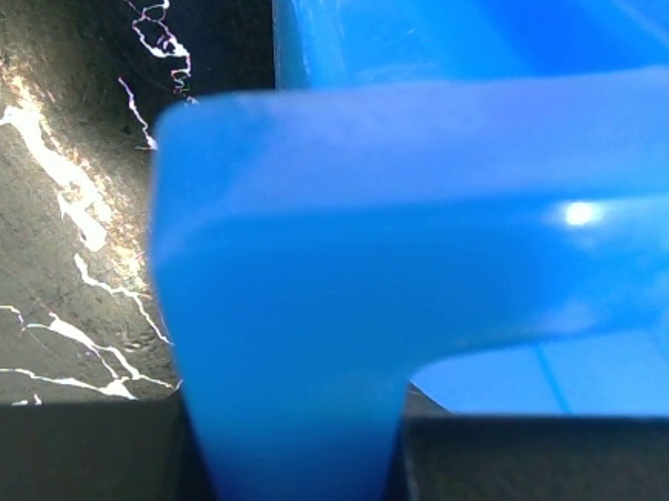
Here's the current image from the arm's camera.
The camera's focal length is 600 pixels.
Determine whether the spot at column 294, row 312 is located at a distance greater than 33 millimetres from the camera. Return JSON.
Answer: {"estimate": true}
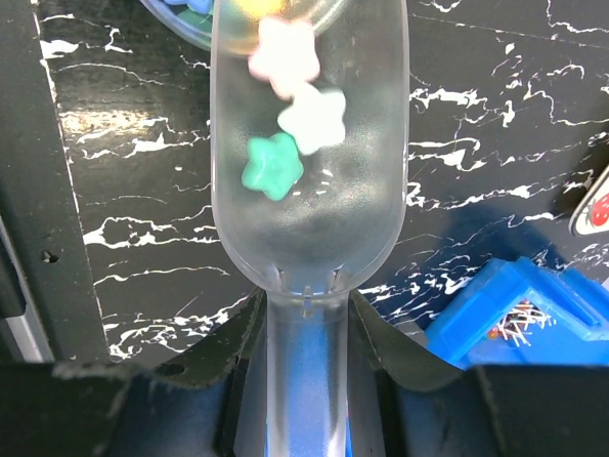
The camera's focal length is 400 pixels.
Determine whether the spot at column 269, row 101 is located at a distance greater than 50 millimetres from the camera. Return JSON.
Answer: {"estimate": true}
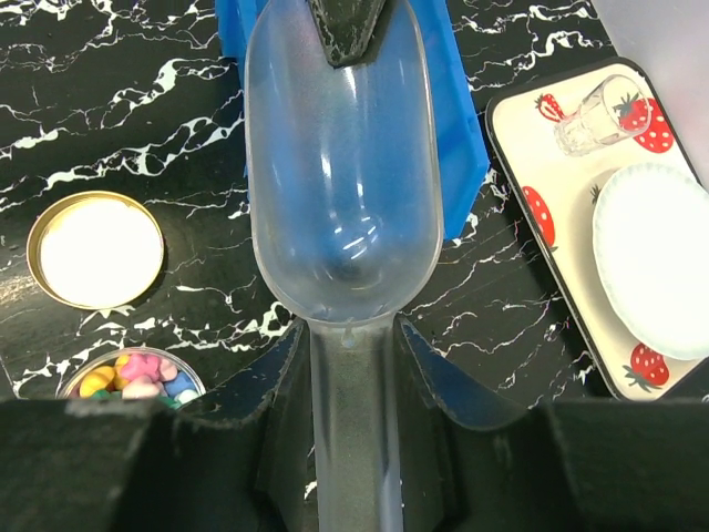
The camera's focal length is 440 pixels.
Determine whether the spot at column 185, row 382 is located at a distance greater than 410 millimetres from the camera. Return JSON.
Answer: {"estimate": false}
